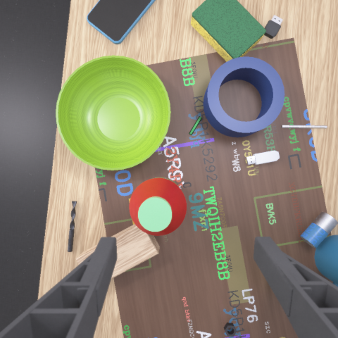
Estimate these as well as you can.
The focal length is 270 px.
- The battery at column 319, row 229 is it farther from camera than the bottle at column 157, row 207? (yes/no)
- Yes
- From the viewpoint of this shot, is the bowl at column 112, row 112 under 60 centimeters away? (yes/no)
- Yes
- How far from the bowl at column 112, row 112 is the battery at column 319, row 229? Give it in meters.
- 0.357 meters
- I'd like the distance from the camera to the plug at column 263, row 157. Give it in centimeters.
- 41.8 centimeters
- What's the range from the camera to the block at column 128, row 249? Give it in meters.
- 0.387 meters
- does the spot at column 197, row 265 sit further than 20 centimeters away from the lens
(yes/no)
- Yes
